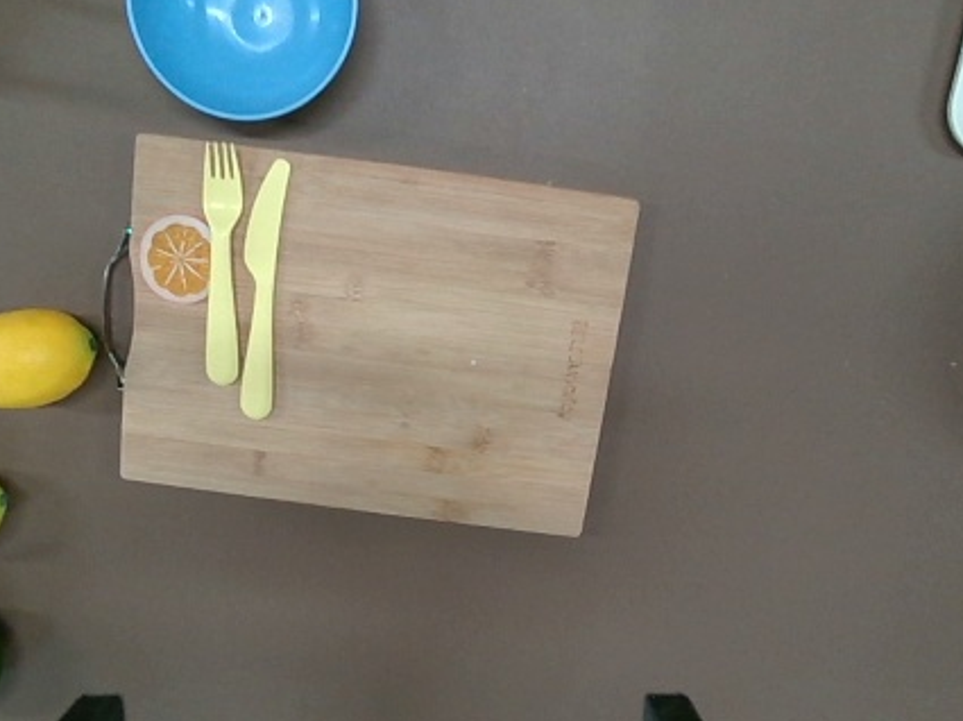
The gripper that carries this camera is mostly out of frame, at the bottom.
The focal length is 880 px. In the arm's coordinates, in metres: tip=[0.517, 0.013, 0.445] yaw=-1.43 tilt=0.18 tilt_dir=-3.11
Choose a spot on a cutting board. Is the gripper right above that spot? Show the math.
Cutting board: at (447, 304)
Going straight down, the gripper lands at: (439, 300)
Error right in the picture ≈ 0.006 m
Error up in the picture ≈ -0.004 m
Picture right, in the arm's axes = (cos(yaw), sin(yaw)) = (cos(-1.43), sin(-1.43)) = (0.140, -0.990)
Picture up, in the arm's axes = (-sin(yaw), cos(yaw)) = (0.990, 0.140)
Move = error right · picture right + error up · picture up = 0.006 · (0.140, -0.990) + (-0.004) · (0.990, 0.140) = (-0.003, -0.006) m
Target = tip + move = (0.517, 0.013) + (-0.003, -0.006) = (0.514, 0.007) m
Length of the move = √((-0.003)² + (-0.006)²) = 0.007 m
Lined up (within 0.02 m)? 0.007 < 0.02, so yes
